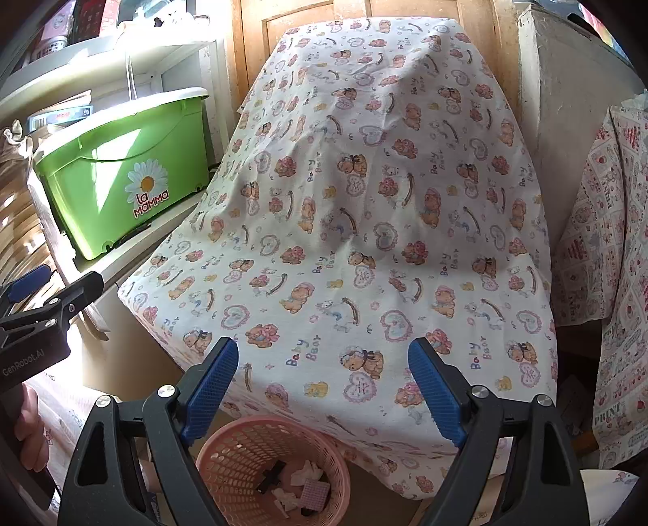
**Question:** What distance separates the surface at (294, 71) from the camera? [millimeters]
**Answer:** 343 millimeters

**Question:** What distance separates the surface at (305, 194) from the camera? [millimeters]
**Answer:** 326 millimeters

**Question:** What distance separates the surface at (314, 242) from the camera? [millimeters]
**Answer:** 334 millimeters

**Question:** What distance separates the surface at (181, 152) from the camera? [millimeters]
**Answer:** 473 millimeters

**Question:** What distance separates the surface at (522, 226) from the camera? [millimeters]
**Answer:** 284 millimeters

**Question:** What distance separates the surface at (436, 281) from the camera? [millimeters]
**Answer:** 279 millimeters

